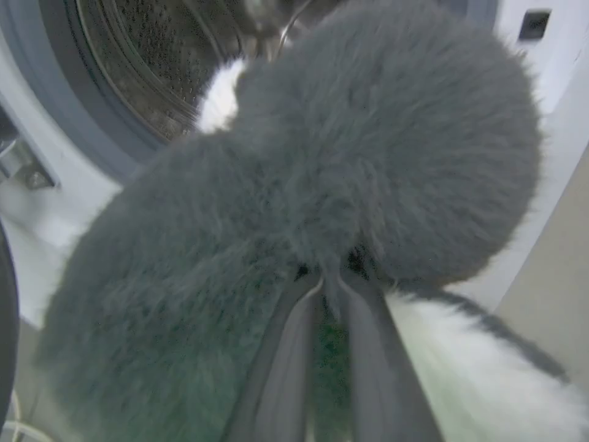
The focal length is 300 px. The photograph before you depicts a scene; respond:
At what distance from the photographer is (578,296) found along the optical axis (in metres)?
0.519

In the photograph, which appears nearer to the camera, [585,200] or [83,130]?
[83,130]

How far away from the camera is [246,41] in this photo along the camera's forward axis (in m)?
0.532

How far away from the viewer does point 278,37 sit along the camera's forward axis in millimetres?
532

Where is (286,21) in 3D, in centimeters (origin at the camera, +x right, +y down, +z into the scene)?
(-1.7, -35.2, 51.7)

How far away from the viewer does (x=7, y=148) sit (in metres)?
0.226

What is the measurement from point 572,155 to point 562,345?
38.6 cm

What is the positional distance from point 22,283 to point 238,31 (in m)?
0.474

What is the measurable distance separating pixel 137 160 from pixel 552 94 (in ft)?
1.192

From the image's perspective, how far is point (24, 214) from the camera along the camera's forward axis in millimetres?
265

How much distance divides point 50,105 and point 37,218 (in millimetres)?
105

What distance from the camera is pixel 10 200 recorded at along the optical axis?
25.4 cm

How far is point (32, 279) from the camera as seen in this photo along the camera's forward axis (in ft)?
0.988

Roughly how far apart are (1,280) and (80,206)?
0.078 meters

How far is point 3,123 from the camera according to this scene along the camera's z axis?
22.3cm

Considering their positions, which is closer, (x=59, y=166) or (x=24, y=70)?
(x=24, y=70)

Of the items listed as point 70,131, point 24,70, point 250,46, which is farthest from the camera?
point 250,46

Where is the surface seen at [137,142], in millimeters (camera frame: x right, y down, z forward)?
(-138, -70, 276)

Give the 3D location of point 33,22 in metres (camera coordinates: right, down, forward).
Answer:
(-0.159, -0.121, 0.187)

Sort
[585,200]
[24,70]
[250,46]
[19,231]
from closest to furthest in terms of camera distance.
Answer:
[24,70]
[19,231]
[250,46]
[585,200]

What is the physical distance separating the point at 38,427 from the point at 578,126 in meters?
0.846

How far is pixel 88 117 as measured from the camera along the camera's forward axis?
0.230 metres

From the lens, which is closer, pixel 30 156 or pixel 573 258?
pixel 30 156
